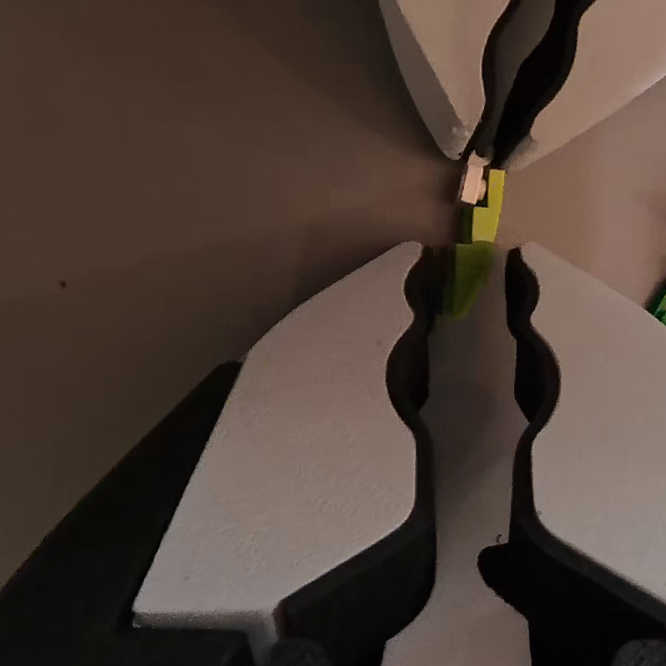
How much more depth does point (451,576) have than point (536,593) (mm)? about 89mm
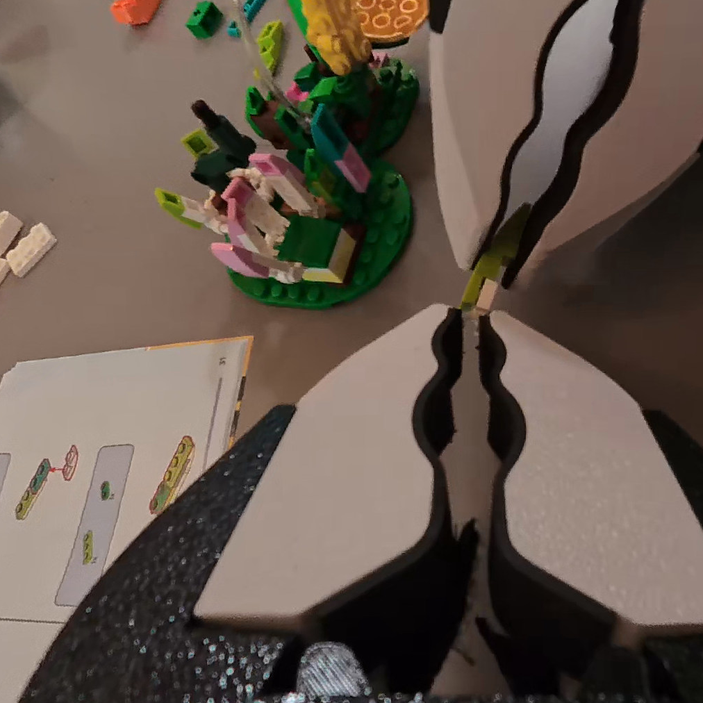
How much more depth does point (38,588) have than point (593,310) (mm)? about 67mm
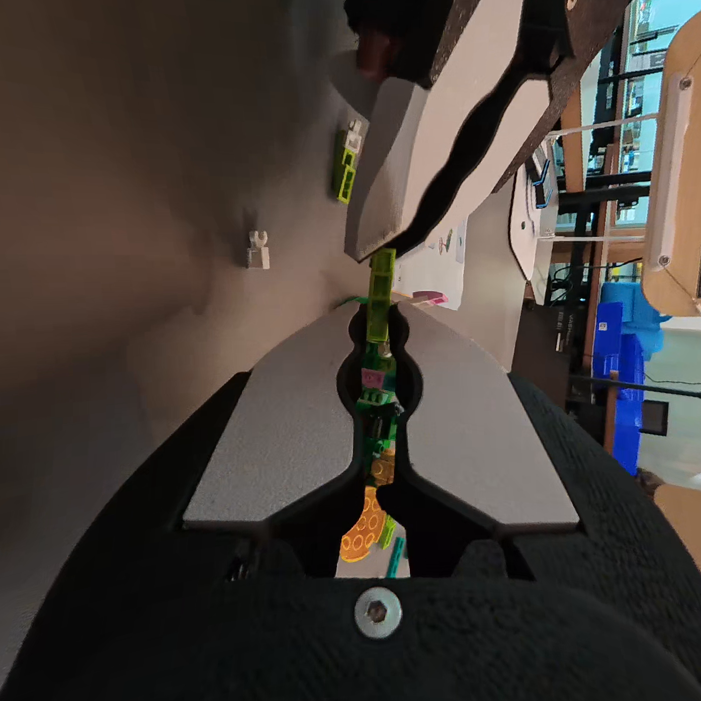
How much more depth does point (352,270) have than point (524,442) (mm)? about 135mm
